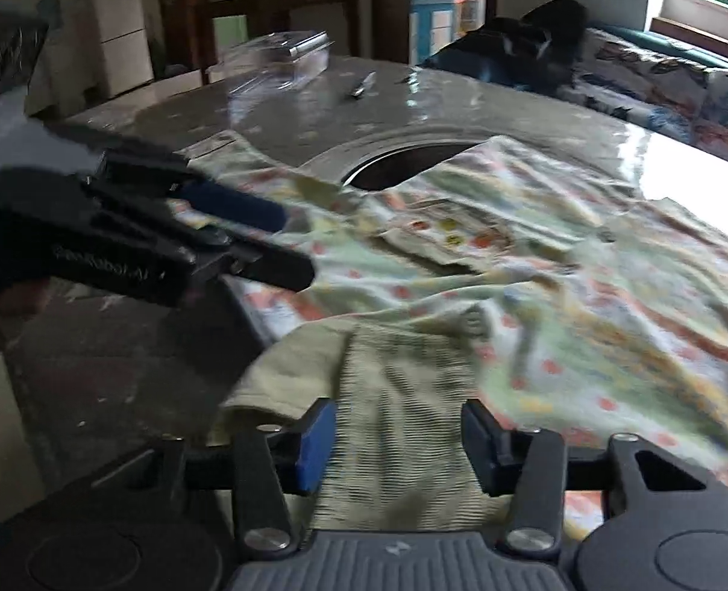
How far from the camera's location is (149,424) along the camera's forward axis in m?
0.196

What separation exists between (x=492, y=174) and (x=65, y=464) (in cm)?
37.6

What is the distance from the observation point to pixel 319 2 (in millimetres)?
2295

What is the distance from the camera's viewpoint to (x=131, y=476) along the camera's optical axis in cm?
7.2

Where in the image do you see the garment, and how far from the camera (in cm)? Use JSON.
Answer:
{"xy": [579, 293], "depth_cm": 24.1}

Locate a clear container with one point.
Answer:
(284,58)

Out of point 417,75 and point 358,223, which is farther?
point 417,75

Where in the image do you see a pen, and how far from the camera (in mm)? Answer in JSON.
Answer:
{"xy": [362, 85], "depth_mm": 577}

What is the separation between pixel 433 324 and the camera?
21.6 centimetres

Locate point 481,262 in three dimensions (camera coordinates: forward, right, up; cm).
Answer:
(27.2, 7.3, 2.0)

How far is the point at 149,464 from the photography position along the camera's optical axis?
7.8 cm

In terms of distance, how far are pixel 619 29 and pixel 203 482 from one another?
7.076ft

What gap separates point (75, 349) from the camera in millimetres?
236

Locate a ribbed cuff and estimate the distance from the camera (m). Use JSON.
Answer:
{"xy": [404, 402], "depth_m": 0.188}

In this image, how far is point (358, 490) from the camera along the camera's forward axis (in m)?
0.159

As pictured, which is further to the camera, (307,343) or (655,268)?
(655,268)

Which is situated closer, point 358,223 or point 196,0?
point 358,223

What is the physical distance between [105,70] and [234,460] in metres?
4.663

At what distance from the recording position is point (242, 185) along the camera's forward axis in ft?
1.202

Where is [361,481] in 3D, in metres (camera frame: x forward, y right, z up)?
(0.161, -0.002, -0.071)

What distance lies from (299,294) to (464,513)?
14.7cm
